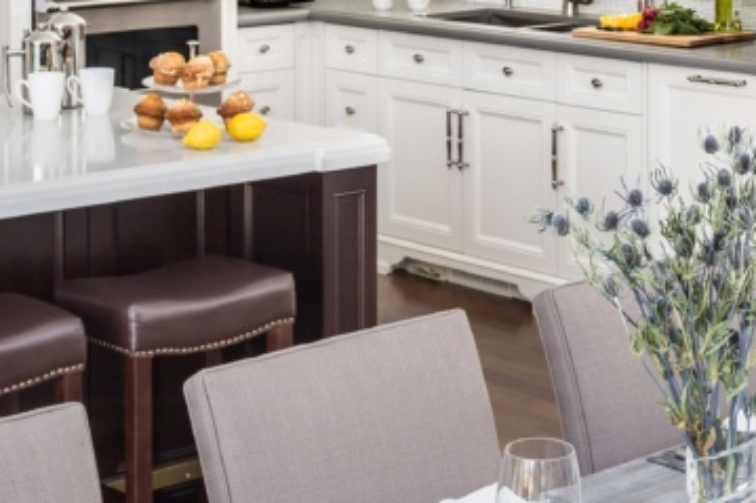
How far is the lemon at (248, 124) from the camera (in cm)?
399.0
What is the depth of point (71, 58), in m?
4.36
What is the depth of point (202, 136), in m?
3.90
